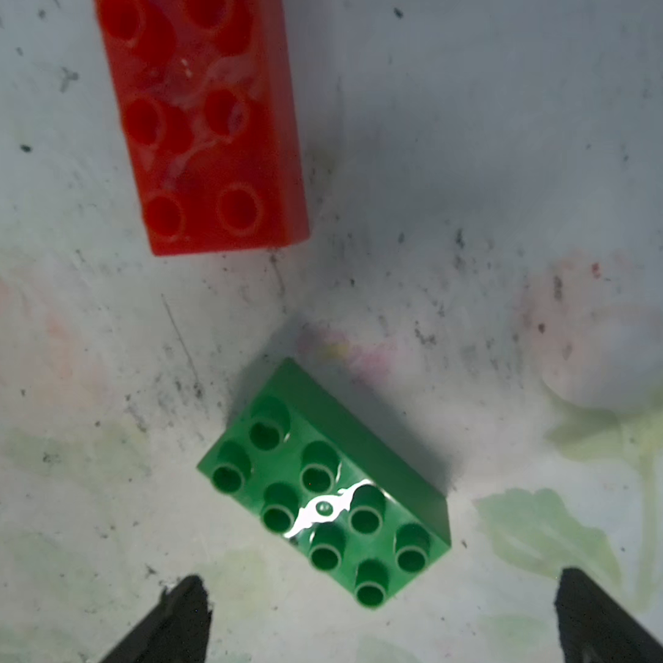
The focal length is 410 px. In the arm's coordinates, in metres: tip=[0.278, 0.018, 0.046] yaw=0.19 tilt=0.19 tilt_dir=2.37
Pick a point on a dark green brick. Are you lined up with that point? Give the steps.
Dark green brick: pixel (326, 487)
Going straight down, the gripper lands at: (380, 538)
Error right in the picture ≈ -0.013 m
Error up in the picture ≈ 0.016 m
Picture right, in the arm's axes = (cos(yaw), sin(yaw)) = (cos(0.19), sin(0.19)) = (0.982, 0.189)
Picture up, in the arm's axes = (-sin(yaw), cos(yaw)) = (-0.189, 0.982)
Move = error right × picture right + error up × picture up = -0.013 × (0.982, 0.189) + 0.016 × (-0.189, 0.982) = (-0.016, 0.013) m
Target = tip + move = (0.278, 0.018) + (-0.016, 0.013) = (0.262, 0.031) m
Distance to move = √((-0.016)² + 0.013²) = 0.021 m
Lined up (within 0.02 m)? 0.021 ≥ 0.02, so no
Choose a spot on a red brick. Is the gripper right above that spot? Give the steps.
Red brick: pixel (204, 120)
Going straight down, the gripper lands at: (380, 538)
Error right in the picture ≈ -0.035 m
Error up in the picture ≈ 0.092 m
Picture right, in the arm's axes = (cos(yaw), sin(yaw)) = (cos(0.19), sin(0.19)) = (0.982, 0.189)
Picture up, in the arm's axes = (-sin(yaw), cos(yaw)) = (-0.189, 0.982)
Move = error right × picture right + error up × picture up = -0.035 × (0.982, 0.189) + 0.092 × (-0.189, 0.982) = (-0.052, 0.084) m
Target = tip + move = (0.278, 0.018) + (-0.052, 0.084) = (0.226, 0.102) m
Distance to move = √((-0.052)² + 0.084²) = 0.099 m
Lined up (within 0.02 m)? 0.099 ≥ 0.02, so no
